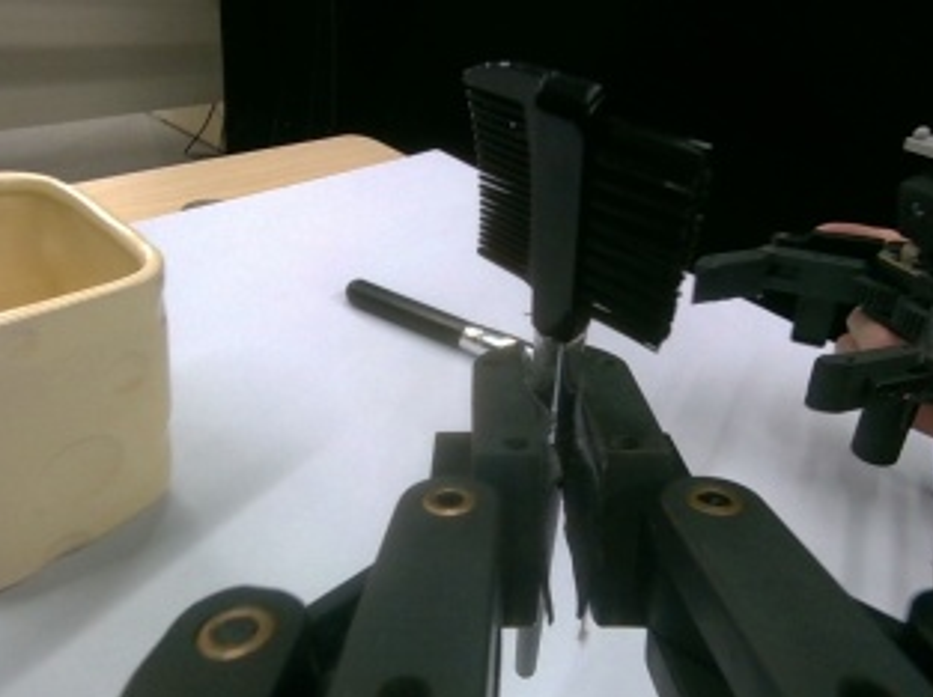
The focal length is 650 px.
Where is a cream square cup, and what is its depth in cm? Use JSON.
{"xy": [10, 394], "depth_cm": 17.2}
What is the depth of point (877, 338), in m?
0.30
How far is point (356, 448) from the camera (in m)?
0.31
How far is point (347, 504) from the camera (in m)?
0.28
